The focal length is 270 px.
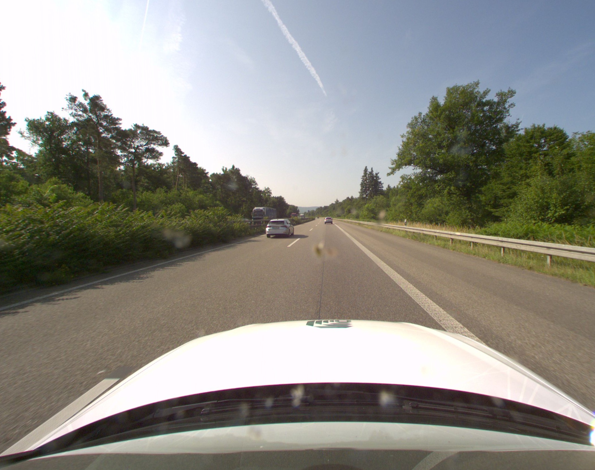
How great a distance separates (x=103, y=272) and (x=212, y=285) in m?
4.26

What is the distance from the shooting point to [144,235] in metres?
10.2

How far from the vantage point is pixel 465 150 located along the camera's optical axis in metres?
28.9

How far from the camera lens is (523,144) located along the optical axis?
63.4ft

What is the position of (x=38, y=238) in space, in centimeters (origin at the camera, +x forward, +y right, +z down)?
(746, -629, 6)

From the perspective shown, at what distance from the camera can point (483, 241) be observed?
10.00 metres

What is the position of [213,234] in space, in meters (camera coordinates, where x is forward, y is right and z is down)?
(16.47, -4.76, -0.05)

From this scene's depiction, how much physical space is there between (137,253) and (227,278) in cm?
436

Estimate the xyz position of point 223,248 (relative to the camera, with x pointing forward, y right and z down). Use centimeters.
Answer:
(1468, -368, 67)

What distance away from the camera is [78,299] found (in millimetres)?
5929

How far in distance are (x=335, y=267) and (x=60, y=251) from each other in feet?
23.5

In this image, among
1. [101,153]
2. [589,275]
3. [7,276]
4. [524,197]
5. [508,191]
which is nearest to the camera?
[589,275]

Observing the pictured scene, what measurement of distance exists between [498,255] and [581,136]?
27115mm

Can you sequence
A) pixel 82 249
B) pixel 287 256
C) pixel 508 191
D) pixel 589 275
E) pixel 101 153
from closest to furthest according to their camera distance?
pixel 589 275, pixel 82 249, pixel 287 256, pixel 508 191, pixel 101 153

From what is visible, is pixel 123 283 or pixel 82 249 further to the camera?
pixel 82 249

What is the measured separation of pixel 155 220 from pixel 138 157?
146ft

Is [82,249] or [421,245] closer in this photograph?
[82,249]

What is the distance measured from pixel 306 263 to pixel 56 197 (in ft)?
132

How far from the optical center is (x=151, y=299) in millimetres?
5668

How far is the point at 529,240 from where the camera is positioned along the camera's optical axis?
7575mm

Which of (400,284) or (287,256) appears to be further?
(287,256)

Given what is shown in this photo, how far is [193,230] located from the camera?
14.1m

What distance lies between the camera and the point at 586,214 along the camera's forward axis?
1073 cm
